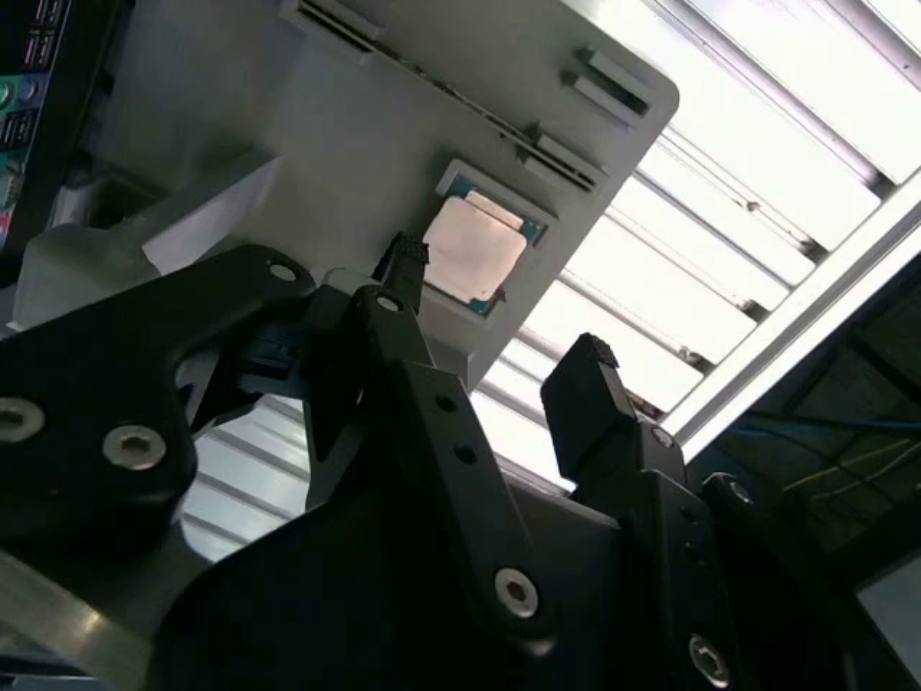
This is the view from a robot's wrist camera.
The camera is 26.9 centimeters above the table.
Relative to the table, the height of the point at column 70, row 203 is 3.6 centimeters.
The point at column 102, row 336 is 20.3 centimeters above the table.
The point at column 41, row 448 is 22.3 centimeters above the table.
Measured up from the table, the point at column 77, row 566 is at 23.0 centimeters.
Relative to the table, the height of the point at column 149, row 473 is 22.2 centimeters.
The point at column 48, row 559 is 23.1 centimeters above the table.
